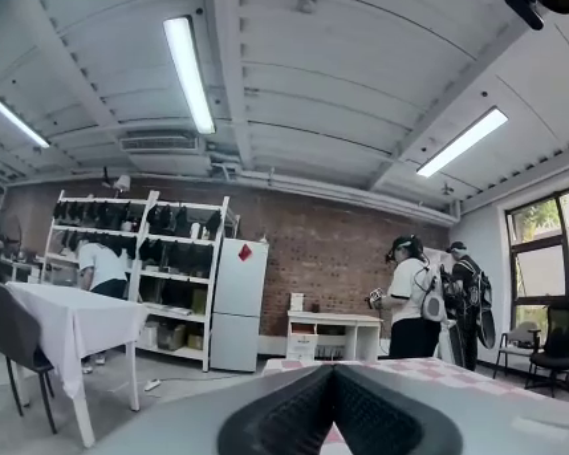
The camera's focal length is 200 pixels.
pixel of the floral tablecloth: not in this picture
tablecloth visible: yes
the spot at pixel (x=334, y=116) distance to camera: 211 centimetres
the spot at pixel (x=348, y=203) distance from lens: 321 centimetres
